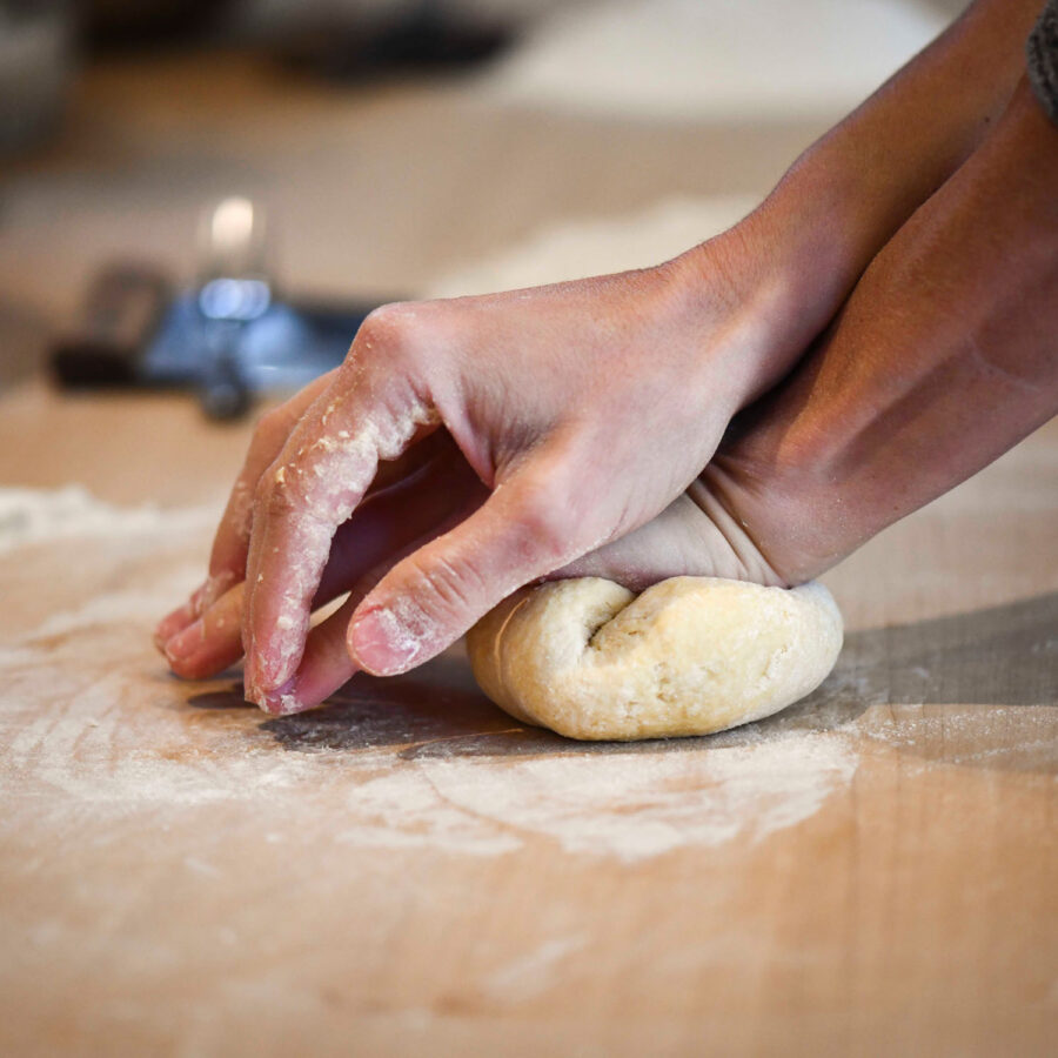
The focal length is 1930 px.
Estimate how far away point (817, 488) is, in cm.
53.4
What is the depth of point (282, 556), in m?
0.507
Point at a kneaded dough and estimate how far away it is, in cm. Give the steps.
Position in the image: (654, 655)
Endpoints: (470, 662), (841, 644)
Size in the image = sqrt((841 - 470)^2 + (662 - 644)^2) = 371 px
Physical size: about 10.0 cm
Depth = focal length * physical size / size in the image = 1930 * 10.0 / 371 = 52.0 cm
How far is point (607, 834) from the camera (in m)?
0.473
